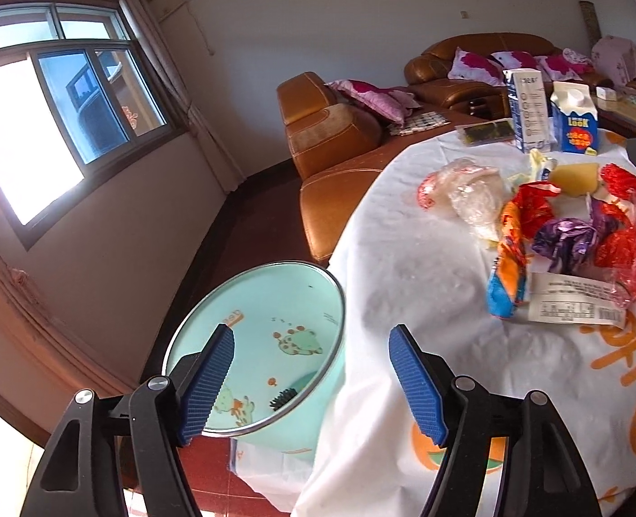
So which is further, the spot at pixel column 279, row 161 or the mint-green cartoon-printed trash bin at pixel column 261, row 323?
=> The spot at pixel column 279, row 161
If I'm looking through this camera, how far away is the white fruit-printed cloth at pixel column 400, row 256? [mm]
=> 245 millimeters
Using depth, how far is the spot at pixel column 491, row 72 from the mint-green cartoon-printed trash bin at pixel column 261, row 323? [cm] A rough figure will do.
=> 248 centimeters
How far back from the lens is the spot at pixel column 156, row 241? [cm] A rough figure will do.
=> 142 centimeters
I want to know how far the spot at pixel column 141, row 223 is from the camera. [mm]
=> 1332 millimeters
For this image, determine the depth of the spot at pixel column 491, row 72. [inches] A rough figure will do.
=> 60 inches
